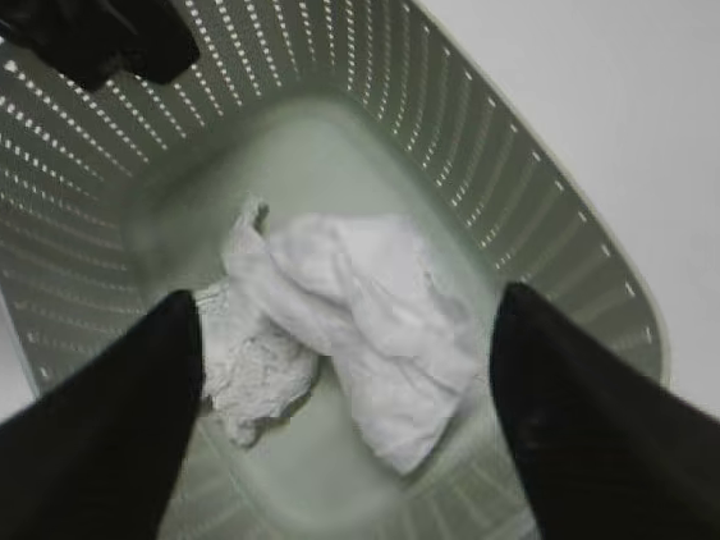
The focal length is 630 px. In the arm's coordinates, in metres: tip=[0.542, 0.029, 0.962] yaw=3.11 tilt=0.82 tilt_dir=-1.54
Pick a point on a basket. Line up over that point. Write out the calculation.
Basket: at (328, 99)
Going straight down, the gripper lands at: (371, 415)
Offset right in the image: about -0.018 m
Offset up in the image: about 0.160 m
Image right, in the arm's axes = (cos(yaw), sin(yaw)) = (cos(3.11), sin(3.11)) = (-1.000, 0.032)
Image up, in the arm's axes = (-sin(yaw), cos(yaw)) = (-0.032, -1.000)
Move = offset right * image right + offset up * image up = -0.018 * (-1.000, 0.032) + 0.160 * (-0.032, -1.000) = (0.013, -0.161) m
Target = tip + move = (0.542, 0.029) + (0.013, -0.161) = (0.555, -0.132) m
Length of the move = sqrt(0.013^2 + (-0.161)^2) = 0.162 m
Lined up before the move (within 0.02 m)? 0.162 >= 0.02, so no
